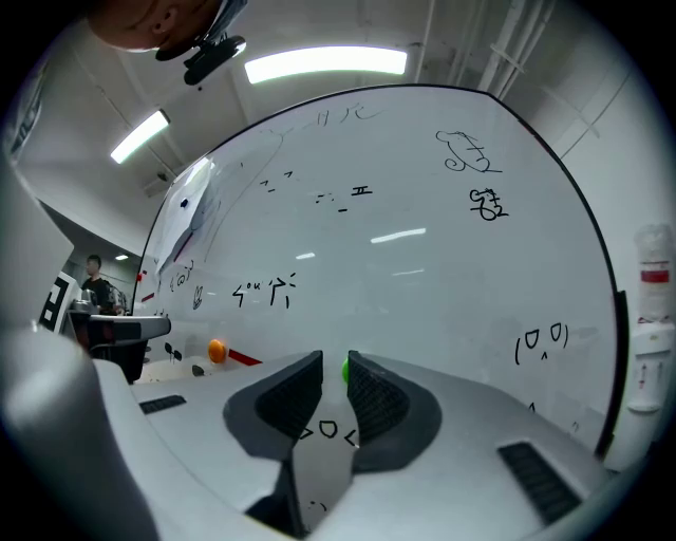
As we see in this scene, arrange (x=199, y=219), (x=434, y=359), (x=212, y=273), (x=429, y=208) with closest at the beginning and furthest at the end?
(x=434, y=359) < (x=429, y=208) < (x=212, y=273) < (x=199, y=219)

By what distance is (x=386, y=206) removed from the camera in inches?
6.33

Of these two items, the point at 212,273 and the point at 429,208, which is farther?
the point at 212,273

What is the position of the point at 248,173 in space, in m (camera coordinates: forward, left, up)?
(0.252, 0.168, 0.189)

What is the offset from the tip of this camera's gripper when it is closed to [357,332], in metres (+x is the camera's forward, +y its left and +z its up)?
(0.028, -0.025, 0.001)

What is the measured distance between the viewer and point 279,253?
179 millimetres

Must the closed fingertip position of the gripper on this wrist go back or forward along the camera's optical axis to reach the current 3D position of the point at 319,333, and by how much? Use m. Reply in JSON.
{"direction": "forward", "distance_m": 0.036}

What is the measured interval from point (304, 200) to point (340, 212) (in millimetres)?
56

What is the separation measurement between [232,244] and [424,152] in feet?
0.98

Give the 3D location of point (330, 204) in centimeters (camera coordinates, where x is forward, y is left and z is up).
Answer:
(18.0, 0.8, 8.1)

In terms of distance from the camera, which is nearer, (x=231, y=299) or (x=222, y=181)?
(x=231, y=299)

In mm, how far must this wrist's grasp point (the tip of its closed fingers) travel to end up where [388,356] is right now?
56

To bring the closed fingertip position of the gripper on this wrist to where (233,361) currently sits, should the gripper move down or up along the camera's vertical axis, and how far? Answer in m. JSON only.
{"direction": "down", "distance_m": 0.053}

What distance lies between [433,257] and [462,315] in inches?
2.28

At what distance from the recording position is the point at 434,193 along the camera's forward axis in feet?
0.49

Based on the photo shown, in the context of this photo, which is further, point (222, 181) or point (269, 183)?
point (222, 181)

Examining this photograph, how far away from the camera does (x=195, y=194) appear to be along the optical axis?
0.992ft

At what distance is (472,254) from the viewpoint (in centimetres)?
12.5

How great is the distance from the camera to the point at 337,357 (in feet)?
0.43

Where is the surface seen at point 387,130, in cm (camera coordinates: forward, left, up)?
(19.8, -8.0, 22.7)

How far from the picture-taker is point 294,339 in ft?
0.48

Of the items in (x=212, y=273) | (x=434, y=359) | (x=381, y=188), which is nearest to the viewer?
(x=434, y=359)

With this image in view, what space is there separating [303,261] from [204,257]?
193 millimetres

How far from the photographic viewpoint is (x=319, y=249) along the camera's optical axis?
0.17m

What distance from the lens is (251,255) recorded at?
0.19 metres

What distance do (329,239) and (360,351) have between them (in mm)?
114

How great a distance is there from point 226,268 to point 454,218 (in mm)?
286
